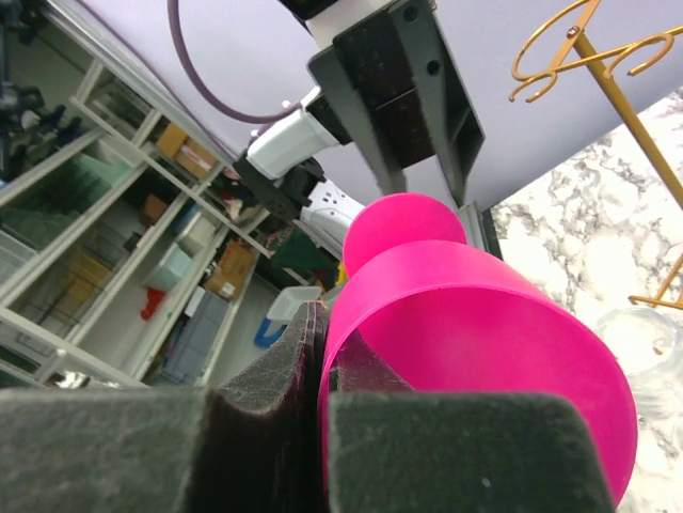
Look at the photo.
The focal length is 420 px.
- Is the spot at x=340, y=134 out past 110 cm from the camera? Return JSON.
- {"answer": false}
- Give me the range from the camera to the spot at x=534, y=179. Report lengths in centimeters. Return JSON.
- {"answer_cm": 85.2}
- Need depth of the spot at x=351, y=336 from the camera. Report lengths in centimeters. Return JSON.
- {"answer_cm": 10.6}
- Find the depth of the spot at x=280, y=310. Report lengths in centimeters. Return JSON.
- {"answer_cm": 281.7}
- the depth at the spot at x=133, y=34, in centimeters? Return JSON.
- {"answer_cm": 74.7}
- Between the spot at x=534, y=179 and the spot at x=133, y=34, how far is it, in centimeters? Return JSON.
- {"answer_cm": 81.3}
- Please tell me the depth of the spot at x=21, y=250 as seen from the camera. Report lengths in centimeters. Return JSON.
- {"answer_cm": 189.6}
